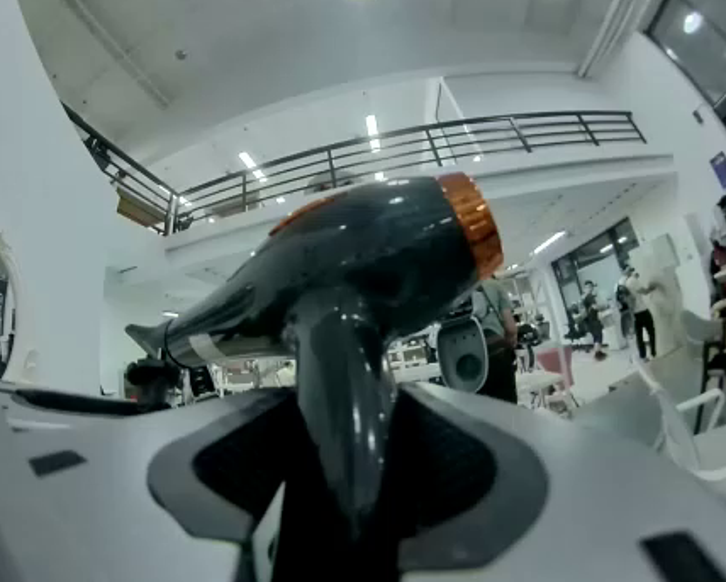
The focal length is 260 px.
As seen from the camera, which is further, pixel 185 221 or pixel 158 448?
pixel 185 221

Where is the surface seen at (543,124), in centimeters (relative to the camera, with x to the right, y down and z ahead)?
(245.1, -211.6, 258.5)

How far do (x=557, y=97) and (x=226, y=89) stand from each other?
17.171 ft

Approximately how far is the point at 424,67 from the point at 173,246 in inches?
181.17

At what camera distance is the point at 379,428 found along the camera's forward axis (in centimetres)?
9.7

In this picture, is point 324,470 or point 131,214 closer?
point 324,470

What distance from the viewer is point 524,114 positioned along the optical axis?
2.642 meters

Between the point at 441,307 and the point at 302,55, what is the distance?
14.581 ft

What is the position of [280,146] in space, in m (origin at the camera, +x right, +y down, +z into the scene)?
(-1.565, -2.721, 4.244)

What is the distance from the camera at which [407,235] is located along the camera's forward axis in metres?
0.103

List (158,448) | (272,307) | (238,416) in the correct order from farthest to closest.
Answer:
1. (272,307)
2. (238,416)
3. (158,448)

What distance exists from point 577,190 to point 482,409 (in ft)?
13.016

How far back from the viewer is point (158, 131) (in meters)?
3.266

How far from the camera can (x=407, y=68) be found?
308.8cm

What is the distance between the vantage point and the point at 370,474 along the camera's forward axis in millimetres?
89

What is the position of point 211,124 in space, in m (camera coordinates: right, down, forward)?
(-2.638, -2.821, 3.437)

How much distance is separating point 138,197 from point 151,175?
0.386 meters

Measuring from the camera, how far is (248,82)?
9.739 ft

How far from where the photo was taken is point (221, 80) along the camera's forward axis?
111.96 inches

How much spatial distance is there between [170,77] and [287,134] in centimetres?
225.7

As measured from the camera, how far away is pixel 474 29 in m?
2.629

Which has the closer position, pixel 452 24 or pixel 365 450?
pixel 365 450

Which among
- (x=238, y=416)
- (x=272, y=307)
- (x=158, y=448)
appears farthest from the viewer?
(x=272, y=307)
